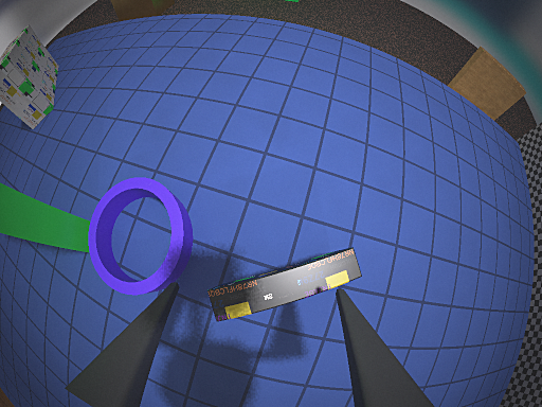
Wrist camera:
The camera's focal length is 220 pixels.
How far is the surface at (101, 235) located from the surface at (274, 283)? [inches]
6.1
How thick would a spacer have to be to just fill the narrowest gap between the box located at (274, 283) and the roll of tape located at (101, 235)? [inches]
1.3
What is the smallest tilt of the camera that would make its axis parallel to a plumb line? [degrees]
17
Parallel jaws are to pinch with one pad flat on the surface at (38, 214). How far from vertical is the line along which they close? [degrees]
90
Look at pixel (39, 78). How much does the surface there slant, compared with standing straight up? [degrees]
0
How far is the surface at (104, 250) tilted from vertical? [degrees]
0
